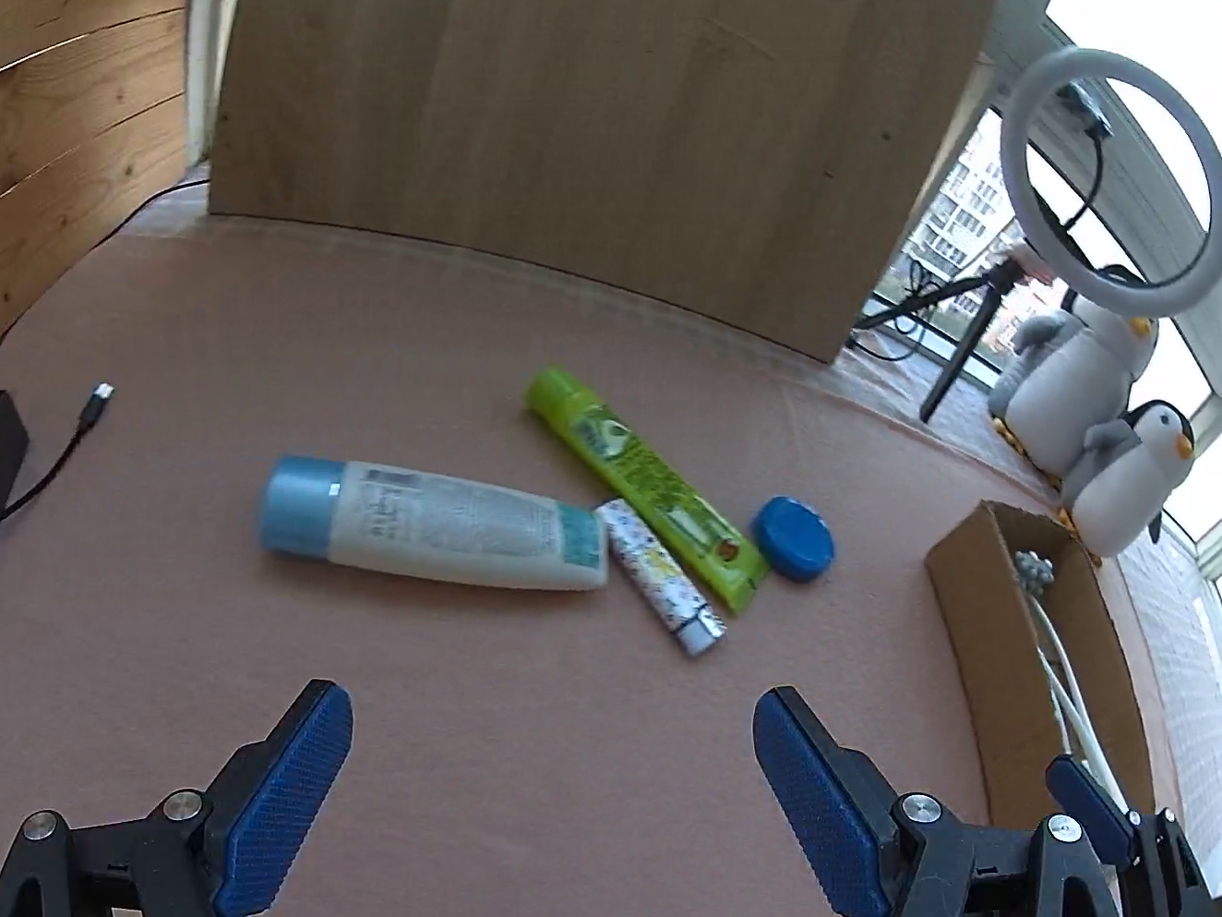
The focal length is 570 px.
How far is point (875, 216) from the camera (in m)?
0.34
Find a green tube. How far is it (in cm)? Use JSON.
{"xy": [648, 481], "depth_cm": 27.7}
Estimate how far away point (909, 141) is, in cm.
29.6
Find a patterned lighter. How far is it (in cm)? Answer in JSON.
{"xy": [662, 578], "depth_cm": 24.8}
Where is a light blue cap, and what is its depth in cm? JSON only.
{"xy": [301, 508], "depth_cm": 20.1}
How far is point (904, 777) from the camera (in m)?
0.23
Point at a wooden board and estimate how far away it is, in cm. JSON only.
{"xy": [579, 93], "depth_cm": 30.4}
